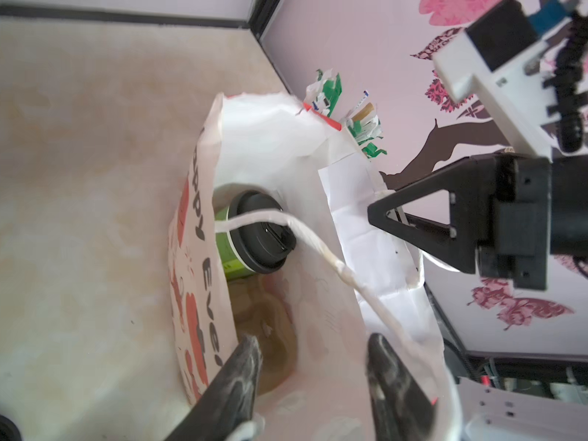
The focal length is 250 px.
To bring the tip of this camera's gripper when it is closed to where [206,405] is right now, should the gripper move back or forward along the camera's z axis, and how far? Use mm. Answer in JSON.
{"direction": "back", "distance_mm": 31}

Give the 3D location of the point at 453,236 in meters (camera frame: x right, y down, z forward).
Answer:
(0.105, 0.010, 0.155)

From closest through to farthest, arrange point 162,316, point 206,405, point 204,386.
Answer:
point 206,405, point 204,386, point 162,316

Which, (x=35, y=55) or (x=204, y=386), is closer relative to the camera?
(x=204, y=386)

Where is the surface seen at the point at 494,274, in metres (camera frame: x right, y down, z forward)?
(0.118, 0.030, 0.138)

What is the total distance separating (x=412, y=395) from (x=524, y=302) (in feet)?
2.211

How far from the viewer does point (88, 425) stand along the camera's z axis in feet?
0.855

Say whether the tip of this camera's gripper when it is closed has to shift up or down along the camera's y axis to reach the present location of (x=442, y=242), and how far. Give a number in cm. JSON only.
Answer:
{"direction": "up", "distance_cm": 3.3}

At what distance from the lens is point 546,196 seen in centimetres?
11.0

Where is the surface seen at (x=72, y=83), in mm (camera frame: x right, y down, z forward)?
(-288, -167, 337)

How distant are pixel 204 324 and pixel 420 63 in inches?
21.19

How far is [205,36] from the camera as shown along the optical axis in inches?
19.27

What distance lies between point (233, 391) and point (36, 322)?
0.991 ft

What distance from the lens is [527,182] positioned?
0.113 m

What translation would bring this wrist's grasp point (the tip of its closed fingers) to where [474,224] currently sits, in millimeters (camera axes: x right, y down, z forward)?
(105, -44, 48)

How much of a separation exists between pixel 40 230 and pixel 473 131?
65.2cm

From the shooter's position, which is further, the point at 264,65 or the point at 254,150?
the point at 264,65

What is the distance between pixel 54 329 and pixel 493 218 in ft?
1.270

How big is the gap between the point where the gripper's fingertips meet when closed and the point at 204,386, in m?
0.117

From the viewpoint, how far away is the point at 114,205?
1.060ft

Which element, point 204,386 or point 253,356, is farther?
point 204,386

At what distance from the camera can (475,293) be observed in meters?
0.581

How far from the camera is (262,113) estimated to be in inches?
6.98

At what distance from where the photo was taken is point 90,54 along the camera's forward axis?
0.360 meters

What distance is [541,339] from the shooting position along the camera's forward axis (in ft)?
1.745

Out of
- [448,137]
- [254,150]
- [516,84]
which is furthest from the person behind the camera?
[448,137]

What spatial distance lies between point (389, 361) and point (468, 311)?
0.708m
